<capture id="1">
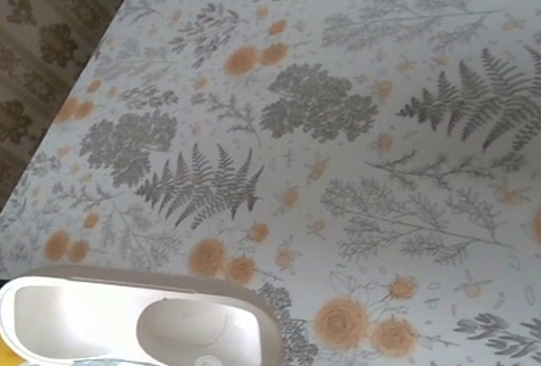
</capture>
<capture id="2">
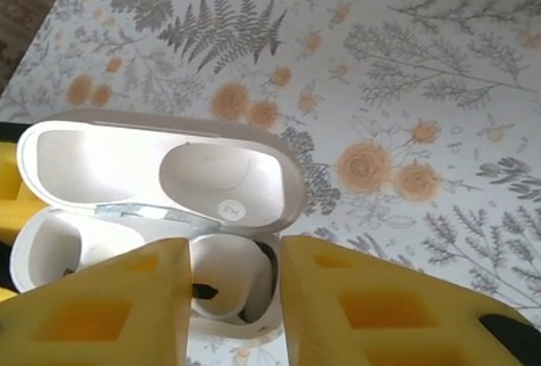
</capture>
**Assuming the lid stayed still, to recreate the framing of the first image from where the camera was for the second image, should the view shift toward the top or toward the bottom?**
Toward the top

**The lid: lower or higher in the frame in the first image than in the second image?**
Lower

